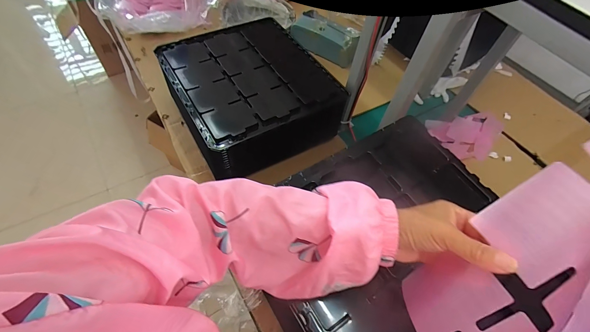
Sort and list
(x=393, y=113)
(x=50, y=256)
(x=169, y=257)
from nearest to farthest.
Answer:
(x=50, y=256) < (x=169, y=257) < (x=393, y=113)

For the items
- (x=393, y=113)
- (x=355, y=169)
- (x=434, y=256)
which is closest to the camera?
(x=434, y=256)

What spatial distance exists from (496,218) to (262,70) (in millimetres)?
587

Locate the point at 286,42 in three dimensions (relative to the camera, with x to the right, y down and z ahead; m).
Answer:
(-0.023, -0.339, 0.780)

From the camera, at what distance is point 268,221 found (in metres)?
0.275

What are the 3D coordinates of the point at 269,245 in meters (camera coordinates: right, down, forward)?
(-0.026, 0.079, 0.284)

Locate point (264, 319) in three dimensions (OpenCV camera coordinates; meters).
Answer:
(-0.057, 0.290, 0.540)

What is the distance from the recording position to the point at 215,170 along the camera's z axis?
680 millimetres

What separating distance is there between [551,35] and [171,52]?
75.0 centimetres

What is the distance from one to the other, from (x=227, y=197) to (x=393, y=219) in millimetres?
159

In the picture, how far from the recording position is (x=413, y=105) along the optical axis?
37.38 inches

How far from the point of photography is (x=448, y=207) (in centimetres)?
28.6

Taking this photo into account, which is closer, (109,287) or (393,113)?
(109,287)

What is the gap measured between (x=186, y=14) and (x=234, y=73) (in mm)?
536

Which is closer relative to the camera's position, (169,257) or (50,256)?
(50,256)

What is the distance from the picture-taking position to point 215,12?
0.950 metres

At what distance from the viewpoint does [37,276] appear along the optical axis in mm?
153

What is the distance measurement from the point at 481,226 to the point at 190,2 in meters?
1.189

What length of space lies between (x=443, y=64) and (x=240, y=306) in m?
0.848

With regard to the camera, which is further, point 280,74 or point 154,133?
point 154,133

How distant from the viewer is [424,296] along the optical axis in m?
0.291

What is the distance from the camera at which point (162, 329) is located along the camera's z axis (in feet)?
0.646

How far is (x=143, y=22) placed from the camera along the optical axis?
1.004 meters
